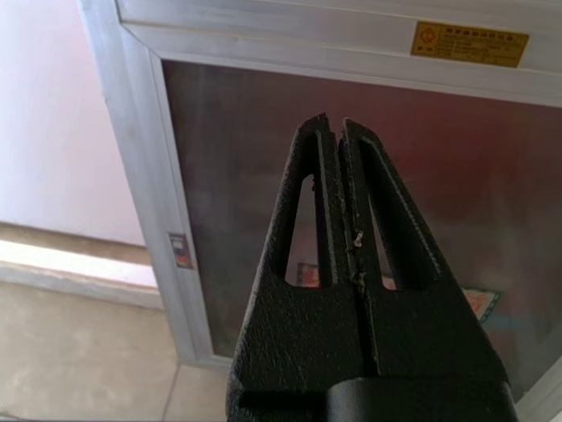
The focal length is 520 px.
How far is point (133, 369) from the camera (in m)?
1.113
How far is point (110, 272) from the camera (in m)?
1.141
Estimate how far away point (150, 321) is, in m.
1.189
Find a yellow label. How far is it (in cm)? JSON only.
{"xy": [468, 42], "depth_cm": 40.3}
